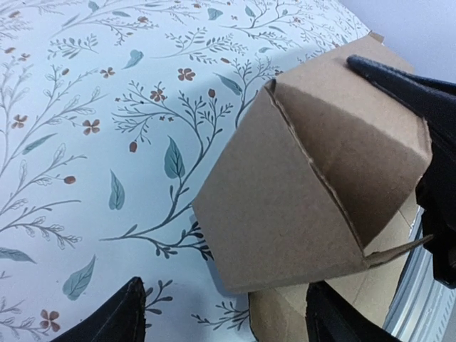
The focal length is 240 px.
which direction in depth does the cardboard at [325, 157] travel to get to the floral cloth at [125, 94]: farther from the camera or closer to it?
farther
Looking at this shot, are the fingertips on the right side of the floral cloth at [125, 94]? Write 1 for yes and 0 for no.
1
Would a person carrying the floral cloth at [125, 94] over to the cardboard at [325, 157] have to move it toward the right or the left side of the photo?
right
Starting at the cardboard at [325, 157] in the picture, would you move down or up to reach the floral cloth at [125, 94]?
up
